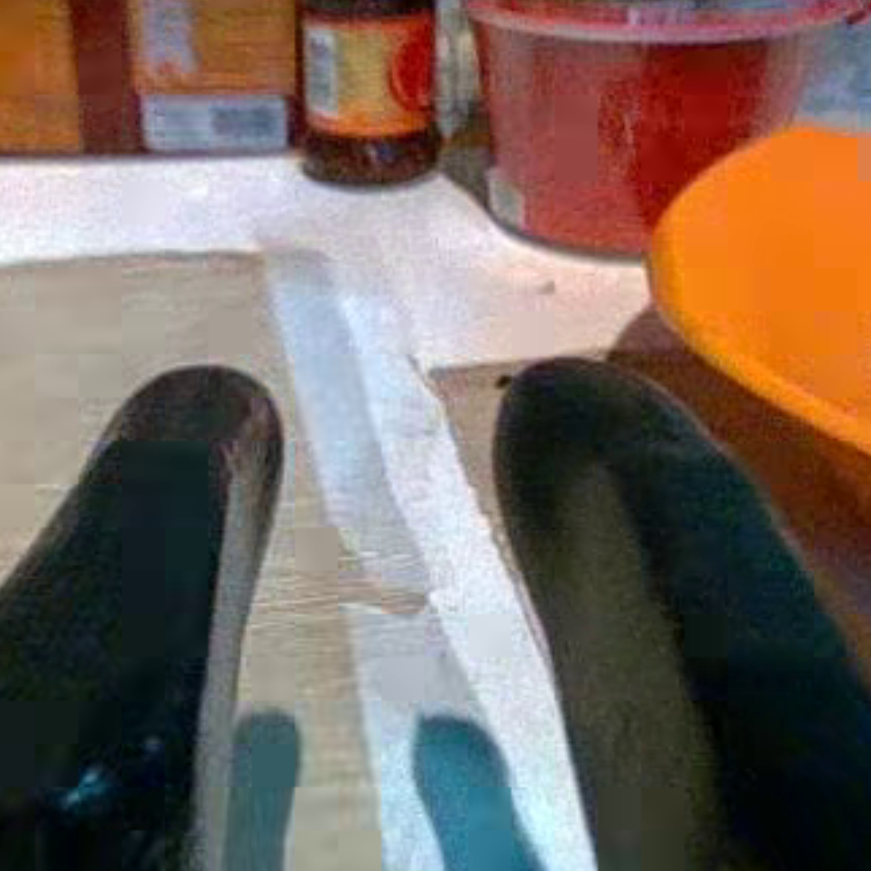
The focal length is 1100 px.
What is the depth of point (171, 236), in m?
0.433
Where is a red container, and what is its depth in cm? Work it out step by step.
Location: (615, 101)
Opposite edges: (490, 119), (793, 112)
Size in pixels = sqrt((793 - 490)^2 + (119 - 112)^2) = 303 px
Actual size: about 10.4 cm
Depth = focal length * actual size / size in pixels = 1100 * 10.4 / 303 = 37.8 cm
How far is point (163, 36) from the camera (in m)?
0.487
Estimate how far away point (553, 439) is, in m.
0.093
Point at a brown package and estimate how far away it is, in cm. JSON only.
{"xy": [98, 33], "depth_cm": 48.7}
